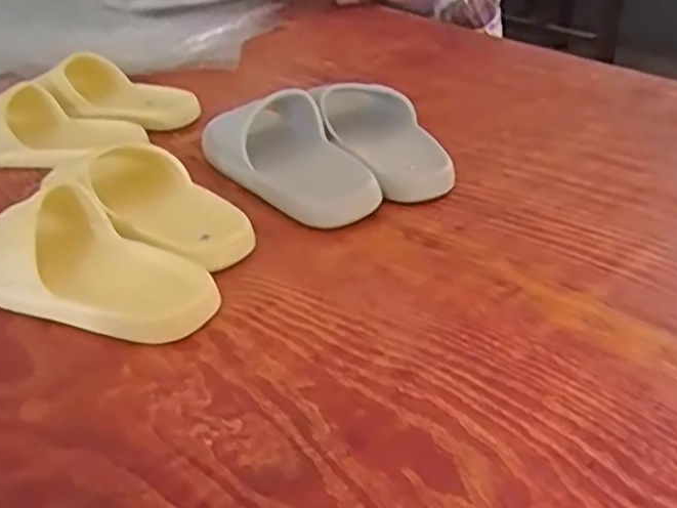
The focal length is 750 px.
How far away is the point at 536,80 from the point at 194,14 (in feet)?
1.82

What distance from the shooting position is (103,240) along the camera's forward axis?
623 mm

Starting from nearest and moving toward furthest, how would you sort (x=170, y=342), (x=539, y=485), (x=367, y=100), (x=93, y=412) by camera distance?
1. (x=539, y=485)
2. (x=93, y=412)
3. (x=170, y=342)
4. (x=367, y=100)

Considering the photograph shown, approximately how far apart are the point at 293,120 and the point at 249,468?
48.6 cm

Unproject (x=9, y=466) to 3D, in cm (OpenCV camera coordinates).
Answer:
(-19.6, 12.6, 44.4)

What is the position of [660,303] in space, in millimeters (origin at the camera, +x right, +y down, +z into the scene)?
(236, 37, 561)

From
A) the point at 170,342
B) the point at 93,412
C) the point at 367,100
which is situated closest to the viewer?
the point at 93,412

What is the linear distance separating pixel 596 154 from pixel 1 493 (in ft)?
2.05

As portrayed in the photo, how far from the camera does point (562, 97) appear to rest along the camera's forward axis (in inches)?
37.19

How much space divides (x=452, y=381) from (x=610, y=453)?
107 mm

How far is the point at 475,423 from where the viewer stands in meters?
0.47

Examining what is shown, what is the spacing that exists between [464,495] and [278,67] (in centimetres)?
79.2

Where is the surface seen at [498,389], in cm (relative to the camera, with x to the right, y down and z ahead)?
(10.4, 8.8, 49.2)

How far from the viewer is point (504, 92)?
945mm

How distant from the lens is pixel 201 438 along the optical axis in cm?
46.4

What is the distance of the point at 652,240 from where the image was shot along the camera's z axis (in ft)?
2.08

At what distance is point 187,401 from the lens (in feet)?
1.61

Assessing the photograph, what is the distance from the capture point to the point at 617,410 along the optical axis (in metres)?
0.47

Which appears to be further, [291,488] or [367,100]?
[367,100]

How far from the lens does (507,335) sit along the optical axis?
21.18 inches

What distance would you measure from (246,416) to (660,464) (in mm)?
245

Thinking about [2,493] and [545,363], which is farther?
[545,363]

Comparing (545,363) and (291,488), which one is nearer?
(291,488)
